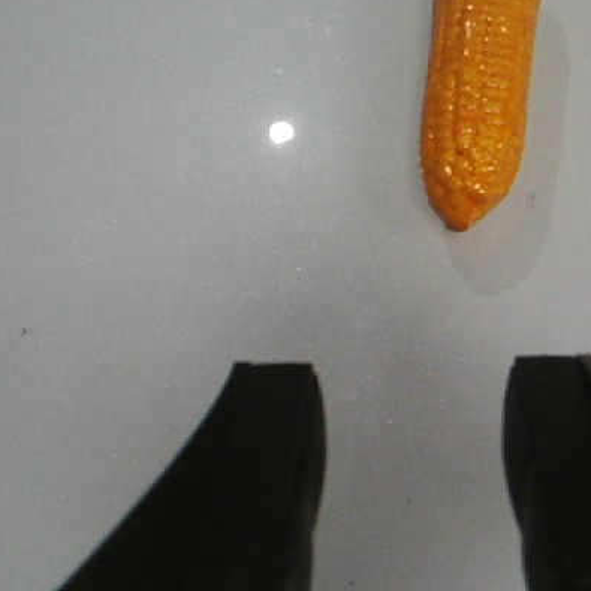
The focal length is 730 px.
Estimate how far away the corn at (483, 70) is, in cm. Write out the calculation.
Physical size: about 3.7 cm
Edges: (428, 65), (528, 74)
Size in pixels = sqrt((528 - 428)^2 + (74 - 65)^2) = 100 px
Depth = focal length * physical size / size in pixels = 730 * 3.7 / 100 = 27.0 cm
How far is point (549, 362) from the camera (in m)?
0.110
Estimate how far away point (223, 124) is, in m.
0.312
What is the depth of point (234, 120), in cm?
31.3
